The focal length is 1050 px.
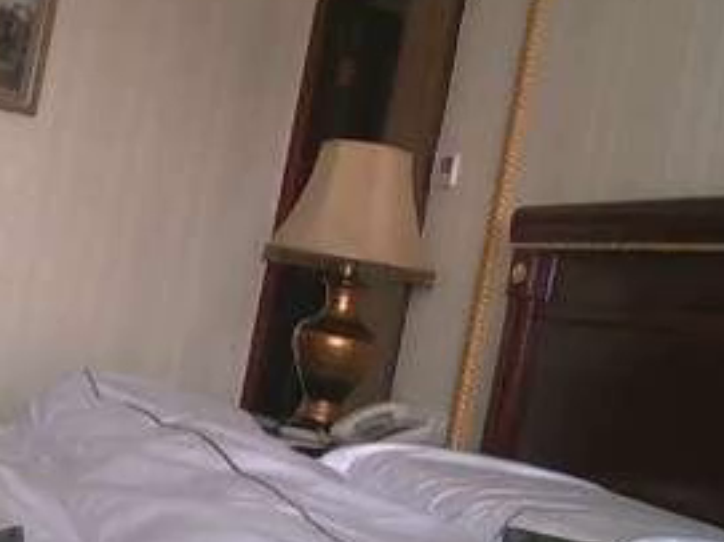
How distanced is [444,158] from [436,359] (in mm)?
541

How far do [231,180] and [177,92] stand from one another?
1.230 ft

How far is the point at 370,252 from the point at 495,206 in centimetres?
30.8

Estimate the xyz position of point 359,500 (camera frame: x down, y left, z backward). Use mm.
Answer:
(210, 4, -956)

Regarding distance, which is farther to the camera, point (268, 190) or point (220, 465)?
point (268, 190)

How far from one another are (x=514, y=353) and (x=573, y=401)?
0.20 m

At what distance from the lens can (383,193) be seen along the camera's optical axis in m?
2.58

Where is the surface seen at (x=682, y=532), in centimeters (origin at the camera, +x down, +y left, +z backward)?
(35.9, -43.1, -148.5)

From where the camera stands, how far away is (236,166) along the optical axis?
152.48 inches

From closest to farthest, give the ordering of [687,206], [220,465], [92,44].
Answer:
[220,465] → [687,206] → [92,44]

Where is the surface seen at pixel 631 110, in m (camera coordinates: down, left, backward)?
(-0.310, -0.517, -2.144)

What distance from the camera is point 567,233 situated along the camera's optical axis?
2136 millimetres

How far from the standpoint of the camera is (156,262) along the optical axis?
3756 mm

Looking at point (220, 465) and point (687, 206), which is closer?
point (220, 465)

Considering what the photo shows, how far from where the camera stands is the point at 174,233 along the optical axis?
12.407ft

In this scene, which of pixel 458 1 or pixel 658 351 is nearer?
pixel 658 351

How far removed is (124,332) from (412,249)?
4.932ft

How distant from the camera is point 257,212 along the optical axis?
390.9cm

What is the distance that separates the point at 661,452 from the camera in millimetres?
1823

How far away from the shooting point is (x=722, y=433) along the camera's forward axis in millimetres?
1710

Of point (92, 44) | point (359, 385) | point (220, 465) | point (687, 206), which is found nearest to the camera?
point (220, 465)

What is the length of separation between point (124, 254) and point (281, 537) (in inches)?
119.66

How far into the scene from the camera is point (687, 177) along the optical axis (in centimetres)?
195.9
